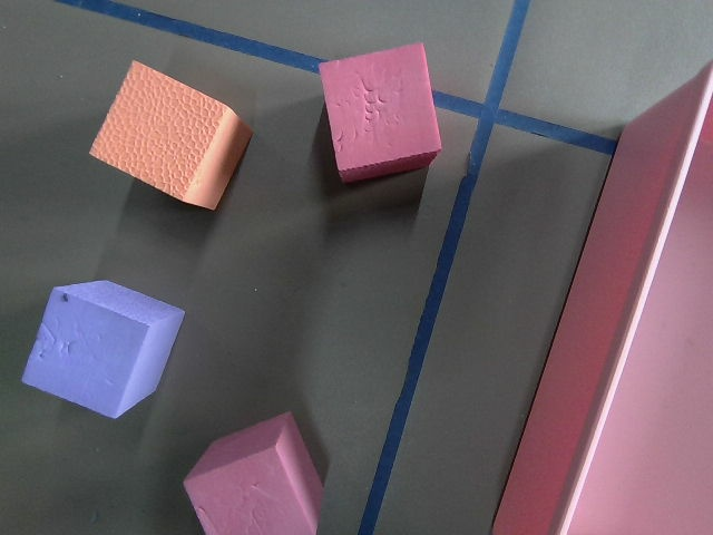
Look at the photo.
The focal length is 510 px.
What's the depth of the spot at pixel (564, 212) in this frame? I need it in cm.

Depth: 34.4 cm.

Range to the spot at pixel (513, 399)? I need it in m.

That's 0.350 m.

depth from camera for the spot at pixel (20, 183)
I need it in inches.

The camera is 13.9 in from the spot at pixel (20, 183).

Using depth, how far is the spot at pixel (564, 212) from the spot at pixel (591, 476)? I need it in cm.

About 18.0 cm apart.

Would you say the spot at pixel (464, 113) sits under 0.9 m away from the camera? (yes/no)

yes

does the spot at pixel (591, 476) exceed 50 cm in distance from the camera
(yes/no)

no

